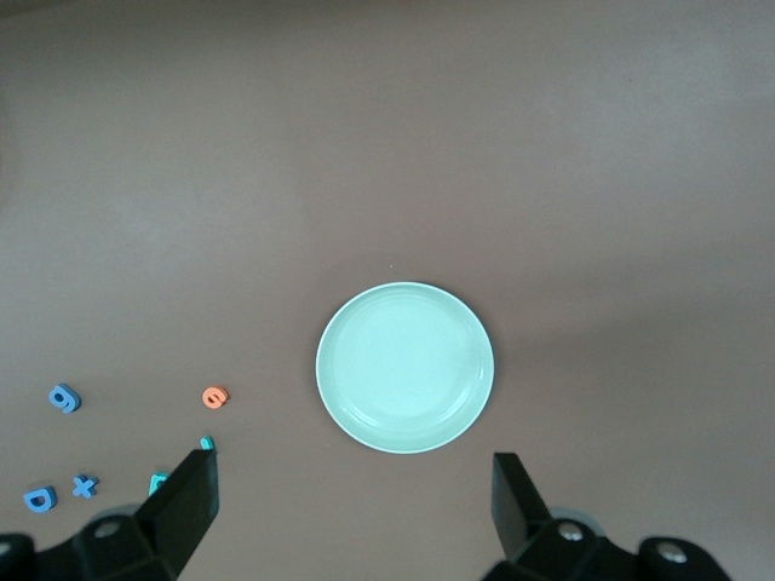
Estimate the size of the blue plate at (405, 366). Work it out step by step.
Actual size ~ 19.8 cm
Edges: (316, 367), (493, 367)
Size in the image = 493 - 316 = 177 px
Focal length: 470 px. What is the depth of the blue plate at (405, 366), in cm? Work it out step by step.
Depth = focal length * actual size / size in the image = 470 * 19.8 / 177 = 52.6 cm
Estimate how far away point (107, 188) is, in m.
0.520
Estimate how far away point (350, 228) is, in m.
0.524
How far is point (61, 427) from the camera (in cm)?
56.3
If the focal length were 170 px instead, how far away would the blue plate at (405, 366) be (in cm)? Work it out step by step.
Depth = focal length * actual size / size in the image = 170 * 19.8 / 177 = 19.0 cm
